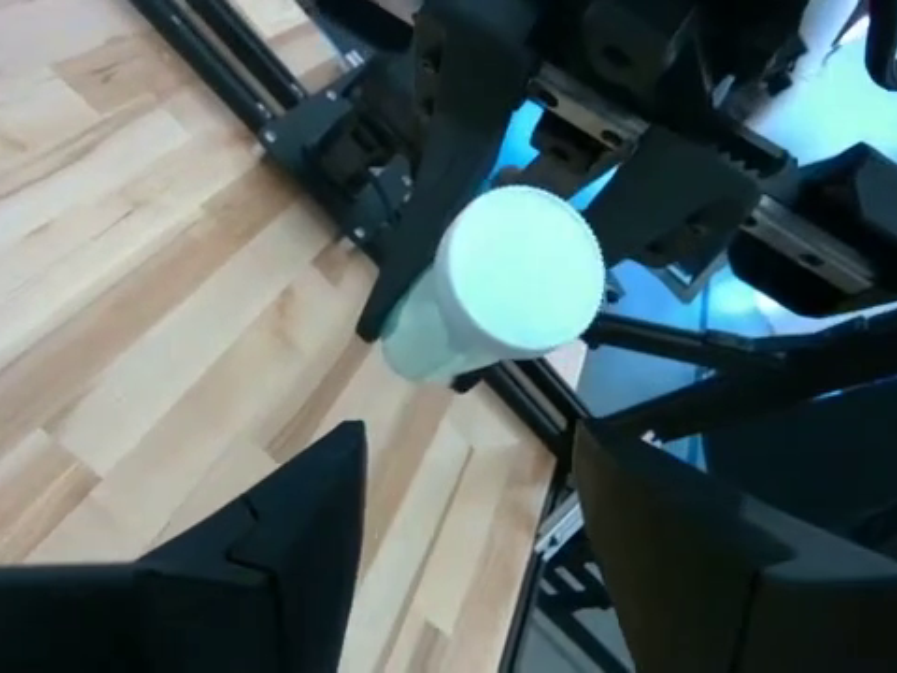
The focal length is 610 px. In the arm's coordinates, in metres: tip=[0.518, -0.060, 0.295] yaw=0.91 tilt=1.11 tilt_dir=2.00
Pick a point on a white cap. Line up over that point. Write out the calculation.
White cap: at (518, 262)
Going straight down, the gripper lands at: (32, 623)
Gap right in the picture ≈ -0.019 m (measured in the arm's xy plane; from this camera angle, the point appears right of the landing spot)
Gap up in the picture ≈ 0.014 m
Picture right, in the arm's axes = (cos(yaw), sin(yaw)) = (cos(0.91), sin(0.91)) = (0.614, 0.790)
Picture up, in the arm's axes = (-sin(yaw), cos(yaw)) = (-0.790, 0.614)
Move = gap right × picture right + gap up × picture up = -0.019 × (0.614, 0.790) + 0.014 × (-0.790, 0.614) = (-0.023, -0.006) m
New position = tip + move = (0.518, -0.060) + (-0.023, -0.006) = (0.495, -0.066) m
Length of the move = √((-0.023)² + (-0.006)²) = 0.024 m
Lined up before the move (within 0.02 m)? 0.024 ≥ 0.02, so no
